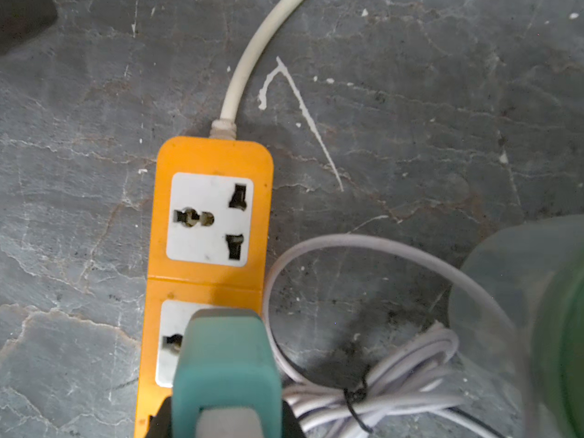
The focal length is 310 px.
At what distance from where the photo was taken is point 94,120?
0.14 metres

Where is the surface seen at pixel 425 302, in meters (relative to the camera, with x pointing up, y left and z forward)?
(-0.038, -0.061, 0.161)

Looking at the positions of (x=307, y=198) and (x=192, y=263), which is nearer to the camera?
(x=192, y=263)

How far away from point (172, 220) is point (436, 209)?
0.12 m

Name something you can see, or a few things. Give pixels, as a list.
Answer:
- teal adapter (222,356)

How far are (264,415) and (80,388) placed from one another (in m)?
0.13

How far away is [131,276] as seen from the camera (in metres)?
0.14

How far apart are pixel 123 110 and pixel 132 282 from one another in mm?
80

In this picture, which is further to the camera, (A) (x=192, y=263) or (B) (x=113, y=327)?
(B) (x=113, y=327)

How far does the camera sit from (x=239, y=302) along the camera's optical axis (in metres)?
0.12

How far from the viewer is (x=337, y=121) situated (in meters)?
0.16

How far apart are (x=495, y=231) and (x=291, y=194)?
0.10 meters

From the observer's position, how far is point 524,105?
17.0 centimetres

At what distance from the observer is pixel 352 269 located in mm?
157

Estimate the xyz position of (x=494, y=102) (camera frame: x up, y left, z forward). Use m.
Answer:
(0.050, -0.091, 0.168)

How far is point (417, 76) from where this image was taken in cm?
16.4

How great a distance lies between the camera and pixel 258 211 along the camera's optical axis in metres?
0.12
